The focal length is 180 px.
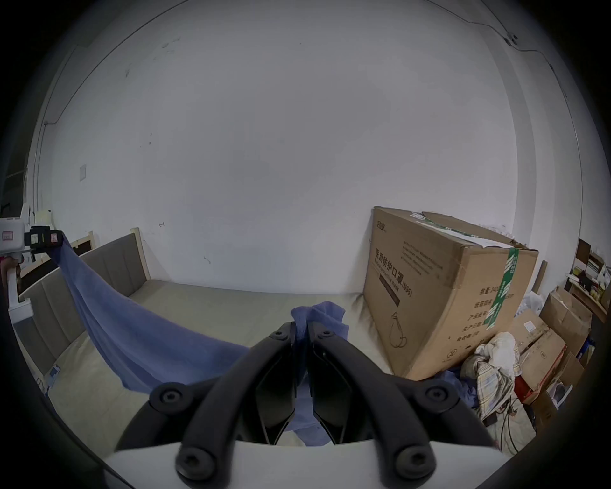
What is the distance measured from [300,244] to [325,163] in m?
0.429

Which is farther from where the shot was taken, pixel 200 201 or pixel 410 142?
pixel 200 201

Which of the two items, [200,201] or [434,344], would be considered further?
[200,201]

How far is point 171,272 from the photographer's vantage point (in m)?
1.017

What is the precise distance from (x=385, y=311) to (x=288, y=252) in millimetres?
563

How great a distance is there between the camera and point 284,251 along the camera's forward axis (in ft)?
3.138

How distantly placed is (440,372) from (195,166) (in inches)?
57.16

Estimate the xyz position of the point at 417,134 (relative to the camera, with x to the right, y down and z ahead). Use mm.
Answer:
(597, -593, 732)

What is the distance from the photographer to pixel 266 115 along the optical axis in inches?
29.02

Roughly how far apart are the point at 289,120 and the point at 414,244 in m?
0.776

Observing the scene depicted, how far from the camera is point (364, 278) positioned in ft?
3.285

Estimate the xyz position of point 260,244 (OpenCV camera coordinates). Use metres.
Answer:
(-0.241, -0.004, 0.946)

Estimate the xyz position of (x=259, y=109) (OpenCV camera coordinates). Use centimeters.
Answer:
(-23.0, -68.1, 72.6)

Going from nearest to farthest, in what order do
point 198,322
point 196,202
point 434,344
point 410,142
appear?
point 434,344 < point 198,322 < point 410,142 < point 196,202

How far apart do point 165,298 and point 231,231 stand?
585 millimetres

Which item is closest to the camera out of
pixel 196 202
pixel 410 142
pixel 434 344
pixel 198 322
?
pixel 434 344

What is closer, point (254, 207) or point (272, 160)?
point (272, 160)

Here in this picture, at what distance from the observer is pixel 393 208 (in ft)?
2.860

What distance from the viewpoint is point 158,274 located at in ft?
3.365

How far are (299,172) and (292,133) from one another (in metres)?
0.204

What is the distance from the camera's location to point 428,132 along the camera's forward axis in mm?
719

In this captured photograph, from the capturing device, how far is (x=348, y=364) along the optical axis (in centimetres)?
6.2

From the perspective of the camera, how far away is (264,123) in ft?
2.467
